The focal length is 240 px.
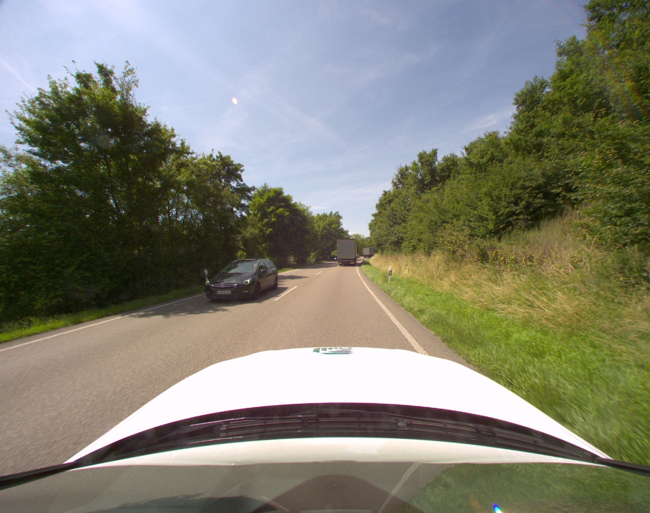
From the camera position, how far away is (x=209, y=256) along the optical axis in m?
16.2

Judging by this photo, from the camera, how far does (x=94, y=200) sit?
9123 mm

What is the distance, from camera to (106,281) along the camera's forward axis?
879cm

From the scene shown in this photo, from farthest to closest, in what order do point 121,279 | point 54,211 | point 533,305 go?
point 121,279 > point 54,211 > point 533,305

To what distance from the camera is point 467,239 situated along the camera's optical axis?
12.1m

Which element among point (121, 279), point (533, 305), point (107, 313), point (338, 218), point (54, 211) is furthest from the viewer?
point (338, 218)

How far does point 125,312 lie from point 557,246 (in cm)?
1372

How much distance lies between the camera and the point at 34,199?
296 inches

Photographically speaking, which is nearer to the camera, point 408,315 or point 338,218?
point 408,315

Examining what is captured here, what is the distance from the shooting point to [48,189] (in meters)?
7.83

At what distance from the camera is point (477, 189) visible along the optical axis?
45.0 feet

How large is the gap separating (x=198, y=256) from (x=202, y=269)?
33.3 inches

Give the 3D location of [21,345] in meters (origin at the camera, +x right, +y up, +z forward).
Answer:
(-5.76, -1.66, 4.54)

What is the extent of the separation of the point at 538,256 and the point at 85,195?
1596cm

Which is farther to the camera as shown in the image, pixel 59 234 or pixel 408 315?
pixel 59 234

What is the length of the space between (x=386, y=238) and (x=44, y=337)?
123 ft

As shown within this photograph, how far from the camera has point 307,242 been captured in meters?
46.0

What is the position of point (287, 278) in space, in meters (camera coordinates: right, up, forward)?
(-3.01, -1.65, 17.50)

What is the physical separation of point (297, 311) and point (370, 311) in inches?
79.0

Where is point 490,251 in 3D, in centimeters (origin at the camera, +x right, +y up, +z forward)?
(691, 16, 1041)

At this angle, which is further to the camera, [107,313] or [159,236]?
[159,236]

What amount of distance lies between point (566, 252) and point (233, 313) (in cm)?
909

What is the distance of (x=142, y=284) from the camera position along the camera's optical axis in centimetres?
1029
